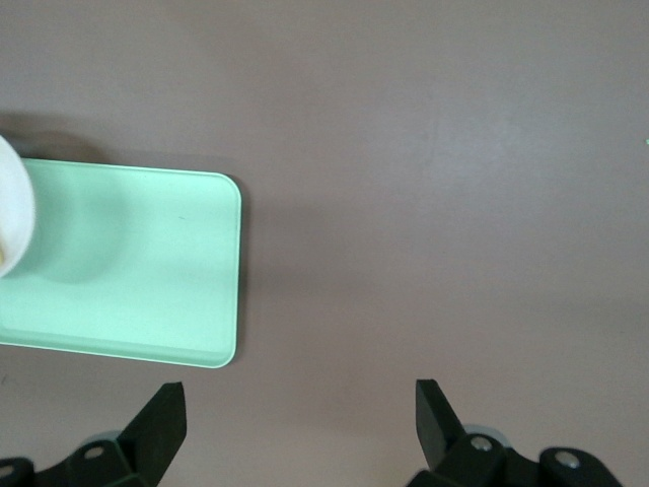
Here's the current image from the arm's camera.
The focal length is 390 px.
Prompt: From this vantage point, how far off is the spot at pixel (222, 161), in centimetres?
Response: 49.8 cm

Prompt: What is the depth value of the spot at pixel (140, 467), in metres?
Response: 0.114 m

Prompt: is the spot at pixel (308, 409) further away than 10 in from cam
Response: yes

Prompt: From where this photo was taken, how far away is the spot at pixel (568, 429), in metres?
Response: 0.521 m

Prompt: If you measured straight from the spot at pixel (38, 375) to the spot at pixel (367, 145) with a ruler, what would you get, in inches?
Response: 22.9 in

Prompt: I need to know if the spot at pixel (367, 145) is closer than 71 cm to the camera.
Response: yes

